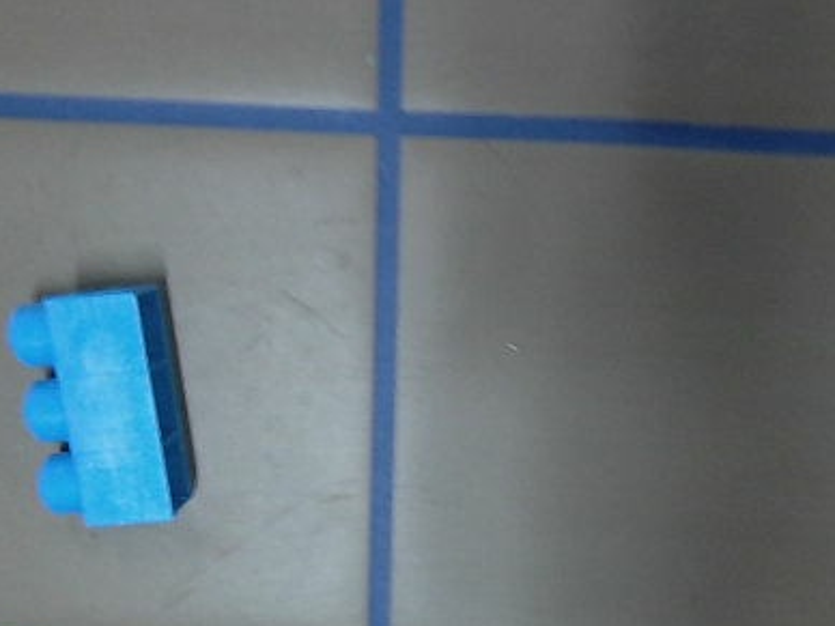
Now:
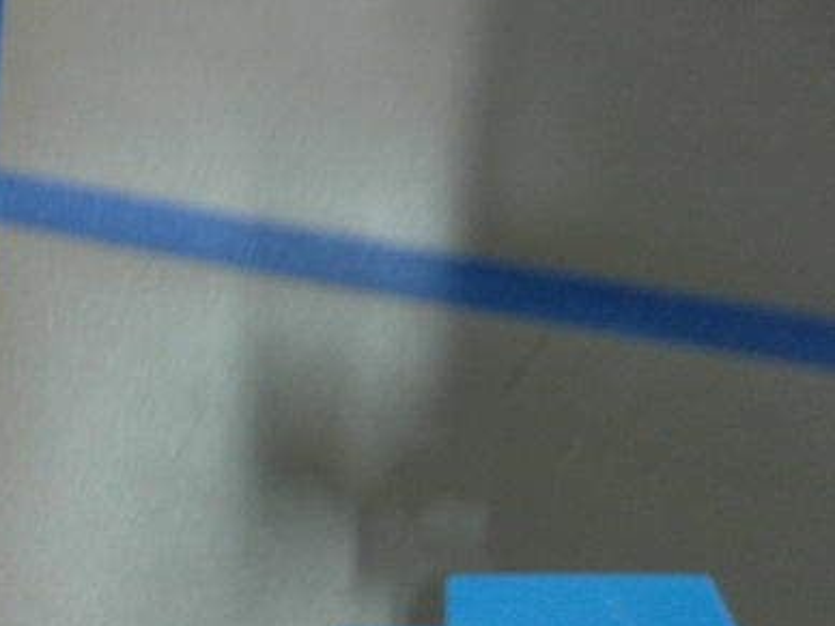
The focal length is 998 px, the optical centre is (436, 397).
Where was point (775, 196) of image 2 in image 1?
[175, 48]
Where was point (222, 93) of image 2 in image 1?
out of view
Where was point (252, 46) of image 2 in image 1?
out of view
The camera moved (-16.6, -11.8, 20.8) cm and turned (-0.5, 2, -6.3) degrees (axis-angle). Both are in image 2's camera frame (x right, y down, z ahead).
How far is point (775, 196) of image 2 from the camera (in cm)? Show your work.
Match in image 1: (175, 48)
Lens distortion: small
Corrected for the turn = (175, 48) rotated by (0.5, -2, 6.3) degrees = (178, 6)
Disparity in x = 178 - 775 = -597 px
Pixels from centre = 178 - 436 = -258 px
Depth = (focal length × move right - pixels from centre × move ahead) / disparity = (998 × (-16.6) - (-258) × 20.8) / (-597) = (-16566.8 - (-5366.4)) / (-597) = -11200.4 / (-597) = 18.8 cm
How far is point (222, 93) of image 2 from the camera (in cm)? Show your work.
Match in image 1: out of view, so can't triangulate
Estimated depth ≈ 18.5 cm
